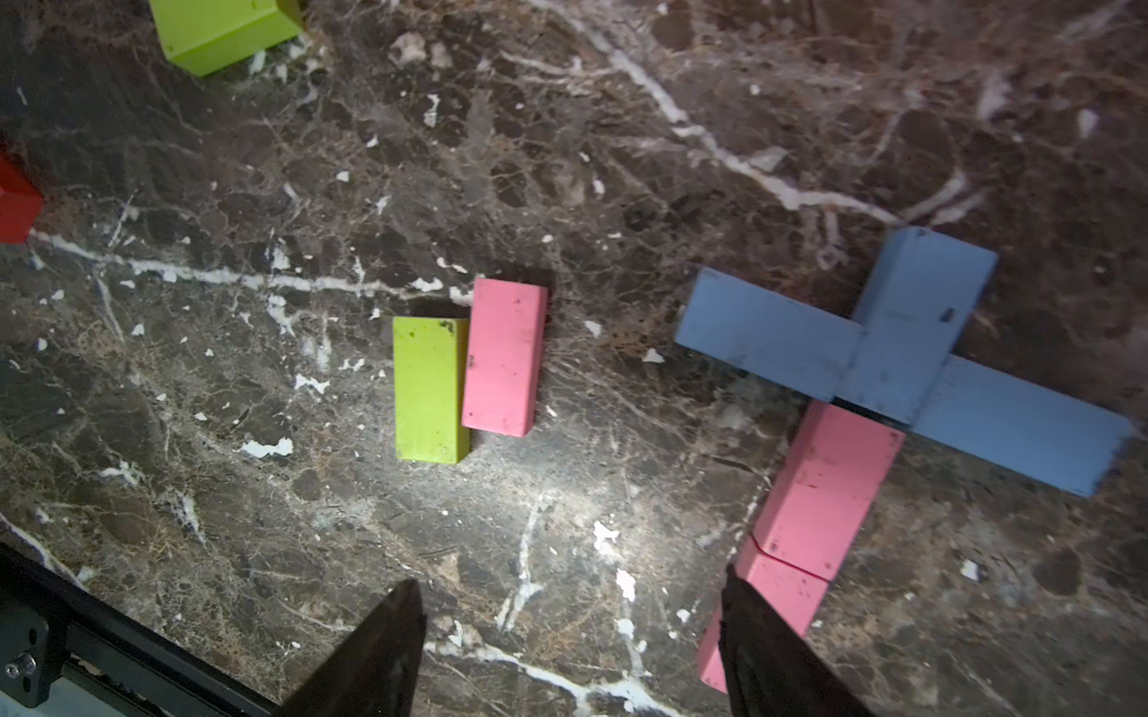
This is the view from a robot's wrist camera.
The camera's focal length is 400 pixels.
Question: If the pink block at pixel [508, 317] is handed over to where the lime green block at pixel [213, 33] sits, which way does it travel in the image, left or right?
(A) left
(B) right
Answer: A

Question: Scanning the picture left to right like English text, which would you reach first, the pink block at pixel [508, 317] or the lime green block at pixel [213, 33]?
(A) the lime green block
(B) the pink block
Answer: A

Question: Tapping the light blue block at pixel [783, 339] on its left edge sends it which way, toward the centre or away from the centre of the image?
(A) toward the centre
(B) away from the centre
Answer: B

